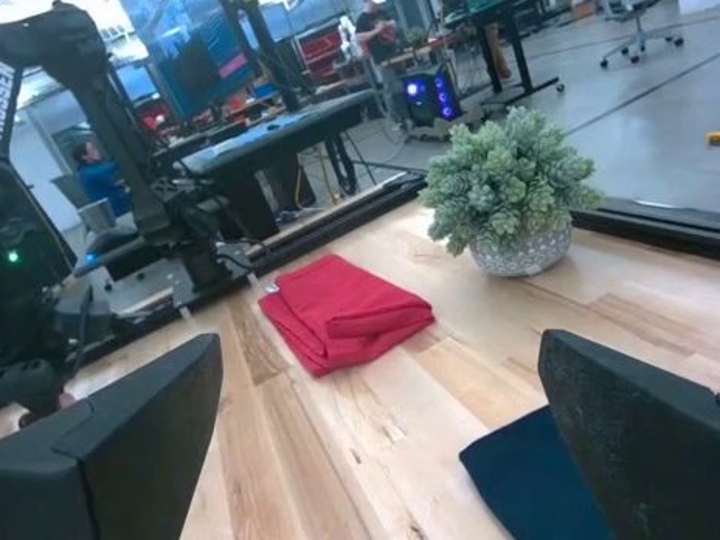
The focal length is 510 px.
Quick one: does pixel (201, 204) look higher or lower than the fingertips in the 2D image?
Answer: higher
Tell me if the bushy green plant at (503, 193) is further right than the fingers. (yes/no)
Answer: yes
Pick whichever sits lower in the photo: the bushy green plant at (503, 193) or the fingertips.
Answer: the fingertips
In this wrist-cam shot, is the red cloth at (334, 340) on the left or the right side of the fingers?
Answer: left
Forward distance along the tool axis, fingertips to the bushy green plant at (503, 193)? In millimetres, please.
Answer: 300 millimetres
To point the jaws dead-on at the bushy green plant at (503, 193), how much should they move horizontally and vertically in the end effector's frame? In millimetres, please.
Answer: right: 124 millimetres and down: 33 millimetres
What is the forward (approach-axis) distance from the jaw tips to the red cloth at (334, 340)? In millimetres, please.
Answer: 308 millimetres
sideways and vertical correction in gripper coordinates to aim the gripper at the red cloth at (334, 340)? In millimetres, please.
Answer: left: 10 millimetres and down: 171 millimetres
